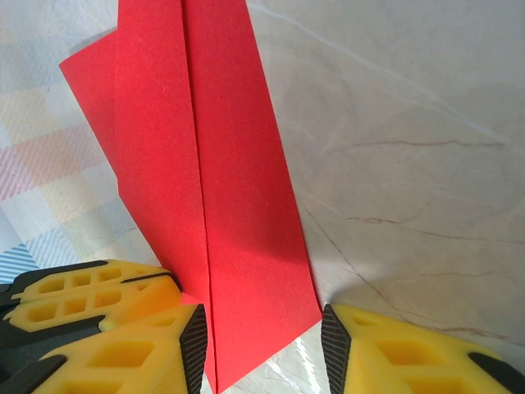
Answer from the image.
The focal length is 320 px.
approach-axis distance from the fingertips to the red paper at (259, 287): 1.6 cm.
